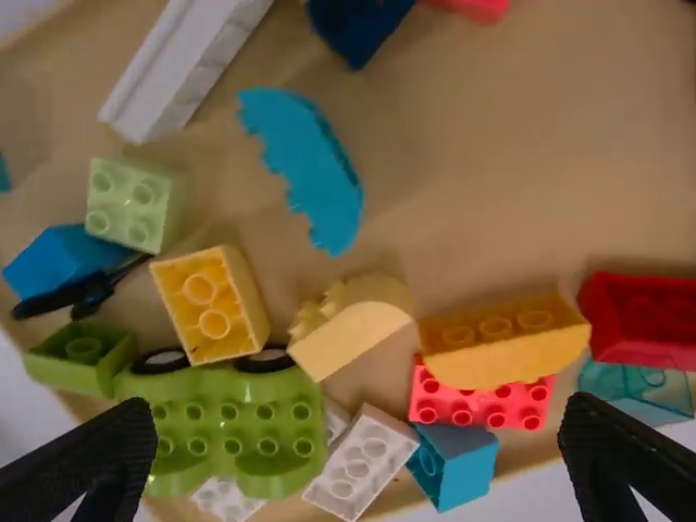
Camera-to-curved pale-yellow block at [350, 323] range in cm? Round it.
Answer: The curved pale-yellow block at [350, 323] sits 16 cm from the camera.
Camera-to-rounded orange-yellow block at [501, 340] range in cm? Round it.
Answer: The rounded orange-yellow block at [501, 340] sits 16 cm from the camera.
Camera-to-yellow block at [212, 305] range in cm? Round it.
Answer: The yellow block at [212, 305] sits 18 cm from the camera.
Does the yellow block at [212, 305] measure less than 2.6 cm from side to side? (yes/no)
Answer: no
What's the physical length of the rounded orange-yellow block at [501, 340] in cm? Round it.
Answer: The actual length of the rounded orange-yellow block at [501, 340] is close to 6 cm.
